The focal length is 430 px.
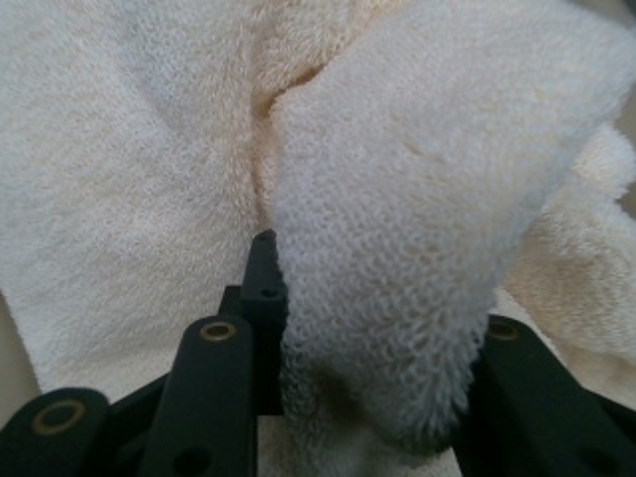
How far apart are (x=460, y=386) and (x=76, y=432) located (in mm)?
56

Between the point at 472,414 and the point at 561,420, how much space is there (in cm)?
1.7

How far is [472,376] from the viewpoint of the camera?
0.070m

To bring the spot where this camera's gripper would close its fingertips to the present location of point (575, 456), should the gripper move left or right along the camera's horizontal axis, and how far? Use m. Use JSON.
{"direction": "right", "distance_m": 0.027}

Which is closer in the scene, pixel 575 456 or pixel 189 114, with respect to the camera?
pixel 575 456

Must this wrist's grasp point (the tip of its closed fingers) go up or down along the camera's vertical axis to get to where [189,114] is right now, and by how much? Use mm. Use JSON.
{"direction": "up", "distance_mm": 37}

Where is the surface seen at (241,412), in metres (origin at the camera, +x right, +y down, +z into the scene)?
(-0.010, 0.023, 0.055)

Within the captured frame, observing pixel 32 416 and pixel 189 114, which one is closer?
pixel 32 416

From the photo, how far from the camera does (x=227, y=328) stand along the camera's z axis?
0.244ft

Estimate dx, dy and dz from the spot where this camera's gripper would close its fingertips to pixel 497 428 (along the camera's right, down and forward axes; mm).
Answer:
(23, 19, -53)

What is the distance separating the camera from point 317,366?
0.076 m

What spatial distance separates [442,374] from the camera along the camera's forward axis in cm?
6.9

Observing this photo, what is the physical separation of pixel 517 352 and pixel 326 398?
3.2 centimetres

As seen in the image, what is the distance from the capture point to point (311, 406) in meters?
0.077

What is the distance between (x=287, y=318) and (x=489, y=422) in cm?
3.6

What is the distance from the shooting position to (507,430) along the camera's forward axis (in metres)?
0.059

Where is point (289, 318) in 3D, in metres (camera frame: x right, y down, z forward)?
(-0.005, 0.015, 0.079)

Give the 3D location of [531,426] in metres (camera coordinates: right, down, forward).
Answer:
(0.026, 0.023, 0.055)

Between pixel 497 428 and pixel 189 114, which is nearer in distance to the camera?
pixel 497 428

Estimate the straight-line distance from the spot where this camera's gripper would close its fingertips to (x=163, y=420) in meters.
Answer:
0.066

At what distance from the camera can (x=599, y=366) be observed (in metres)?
0.097

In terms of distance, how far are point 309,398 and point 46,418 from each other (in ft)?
0.135

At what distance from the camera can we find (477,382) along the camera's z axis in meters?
0.069

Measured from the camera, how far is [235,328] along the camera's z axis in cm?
7.3
